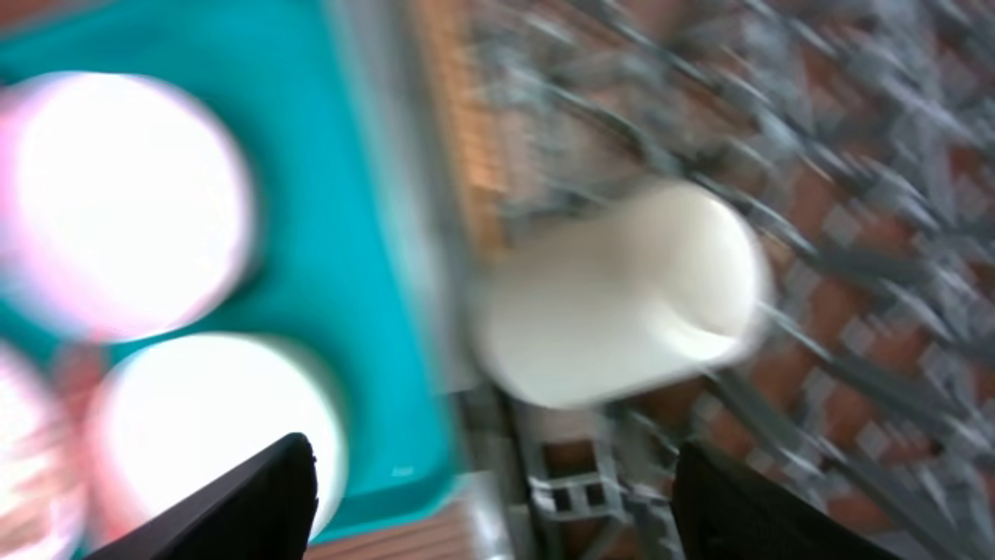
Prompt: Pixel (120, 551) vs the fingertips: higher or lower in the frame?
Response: lower

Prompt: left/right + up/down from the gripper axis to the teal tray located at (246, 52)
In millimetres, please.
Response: left 129 and up 70

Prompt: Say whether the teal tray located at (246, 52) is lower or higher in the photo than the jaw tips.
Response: higher

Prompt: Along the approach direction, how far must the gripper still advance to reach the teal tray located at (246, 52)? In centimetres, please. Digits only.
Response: 21

